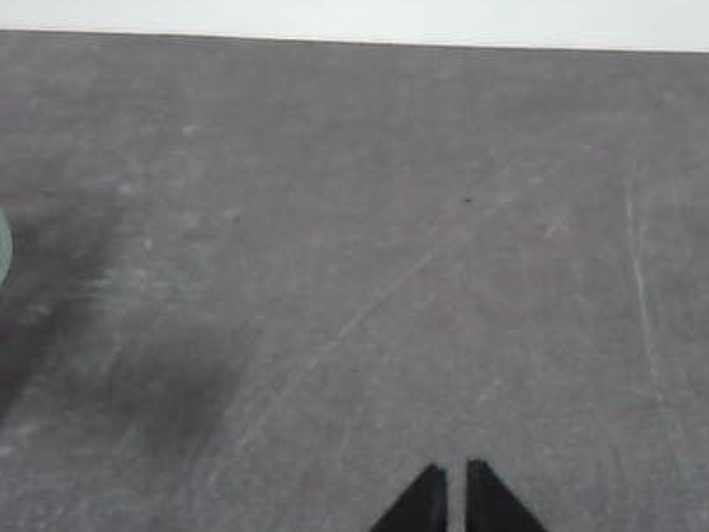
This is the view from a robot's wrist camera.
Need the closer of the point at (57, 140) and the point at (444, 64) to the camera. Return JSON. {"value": "point at (57, 140)"}
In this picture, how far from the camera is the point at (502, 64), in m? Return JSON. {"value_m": 0.660}
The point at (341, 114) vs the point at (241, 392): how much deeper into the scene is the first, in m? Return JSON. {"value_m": 0.244}
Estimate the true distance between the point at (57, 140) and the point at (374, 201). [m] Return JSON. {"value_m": 0.201}
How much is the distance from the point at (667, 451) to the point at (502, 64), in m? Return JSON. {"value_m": 0.445}
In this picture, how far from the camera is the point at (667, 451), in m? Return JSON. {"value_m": 0.282}
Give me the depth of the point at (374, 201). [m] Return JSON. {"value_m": 0.449}
